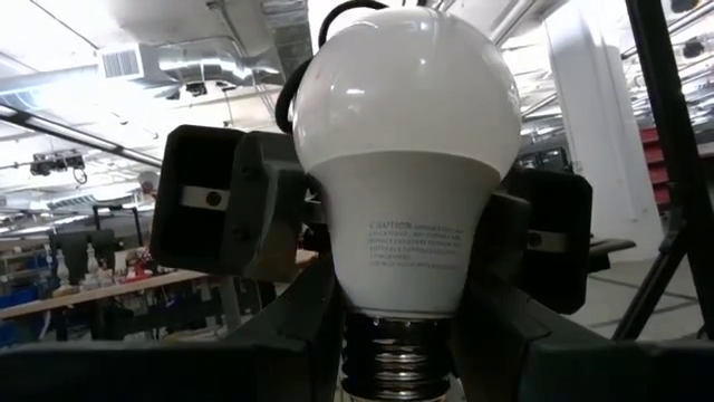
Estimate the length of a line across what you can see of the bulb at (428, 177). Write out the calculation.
Actual size: about 4.9 cm
Opposite edges: (322, 200), (513, 159)
Size in the image = sqrt((513 - 322)^2 + (200 - 159)^2) = 195 px
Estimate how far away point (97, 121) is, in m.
3.715
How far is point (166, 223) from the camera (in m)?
0.152
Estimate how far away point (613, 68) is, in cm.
331.7
